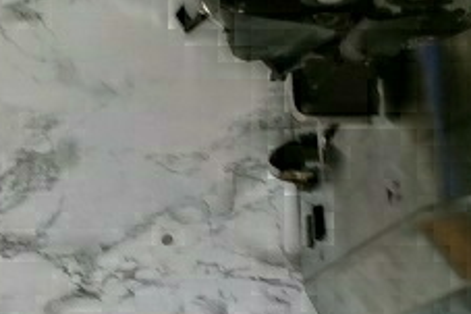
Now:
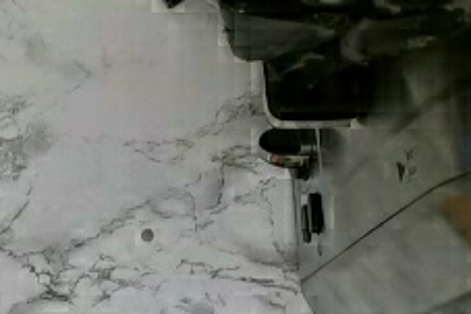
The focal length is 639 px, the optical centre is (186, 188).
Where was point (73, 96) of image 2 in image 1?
[99, 114]
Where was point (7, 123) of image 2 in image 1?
[41, 139]
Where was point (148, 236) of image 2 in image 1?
[168, 240]
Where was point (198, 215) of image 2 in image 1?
[212, 221]
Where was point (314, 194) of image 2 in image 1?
[317, 206]
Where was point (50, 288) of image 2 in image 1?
[81, 286]
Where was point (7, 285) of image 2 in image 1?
[43, 284]
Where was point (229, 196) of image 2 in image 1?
[240, 204]
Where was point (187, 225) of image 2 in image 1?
[203, 230]
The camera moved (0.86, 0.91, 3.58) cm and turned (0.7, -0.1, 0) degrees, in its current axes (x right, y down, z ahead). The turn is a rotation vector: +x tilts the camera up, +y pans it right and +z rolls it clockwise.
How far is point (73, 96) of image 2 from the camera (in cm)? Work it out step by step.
In image 1: (99, 114)
Lens distortion: small
Corrected for the turn = (99, 114) rotated by (-0.7, 0.1, 0) degrees = (100, 122)
Shift in x = 100 - 73 = 27 px
Pixels from centre = 100 - 186 = -86 px
Depth = (focal length * move right - pixels from centre * move ahead) / shift = (639 * 0.86 - (-86) * 3.58) / 27 = (549.54 - (-307.88)) / 27 = 857.42 / 27 = 31.8 cm
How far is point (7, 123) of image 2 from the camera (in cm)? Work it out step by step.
In image 1: (41, 139)
Lens distortion: small
Corrected for the turn = (41, 139) rotated by (-0.7, 0.1, 0) degrees = (42, 147)
Shift in x = 42 - 7 = 35 px
Pixels from centre = 42 - 186 = -144 px
Depth = (focal length * move right - pixels from centre * move ahead) / shift = (639 * 0.86 - (-144) * 3.58) / 35 = (549.54 - (-515.52)) / 35 = 1065.06 / 35 = 30.4 cm
